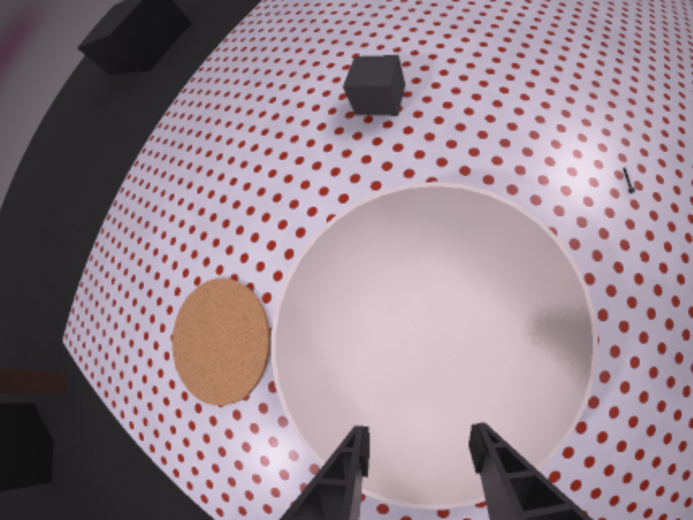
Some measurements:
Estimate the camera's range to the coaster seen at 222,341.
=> Estimated at 25.1 centimetres.
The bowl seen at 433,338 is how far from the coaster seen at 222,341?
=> Estimated: 16.1 centimetres.
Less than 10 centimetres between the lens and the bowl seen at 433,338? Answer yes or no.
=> no
